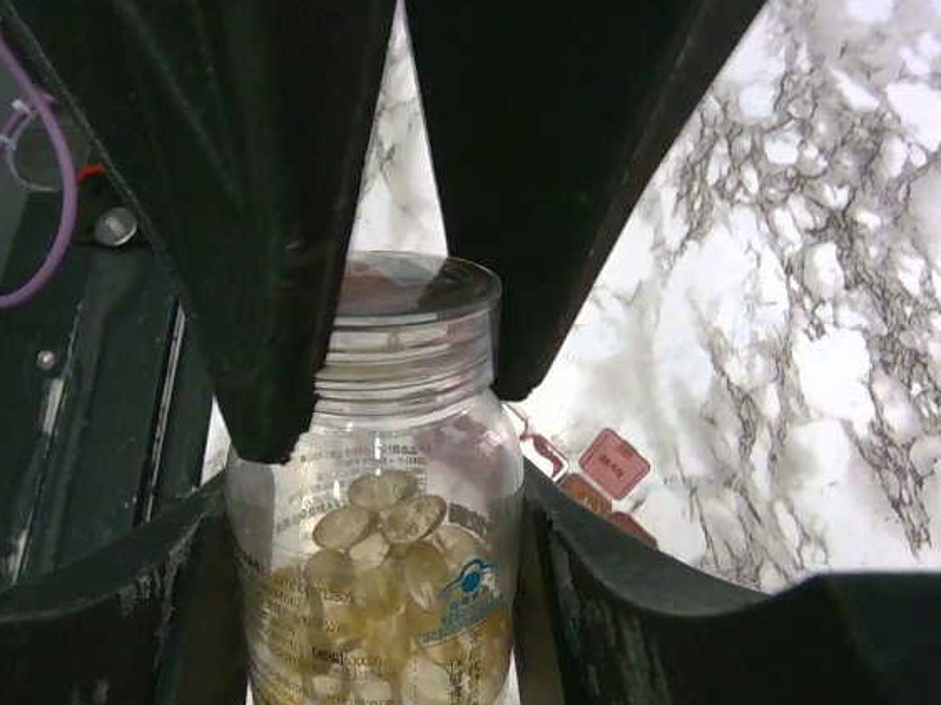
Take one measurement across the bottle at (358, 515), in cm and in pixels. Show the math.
Actual size ≈ 4.6 cm
Opposite edges: (229, 515), (520, 515)
Apparent size = 520 - 229 = 291 px
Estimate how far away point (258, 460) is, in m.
0.086
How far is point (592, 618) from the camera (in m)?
0.073
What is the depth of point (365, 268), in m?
0.103
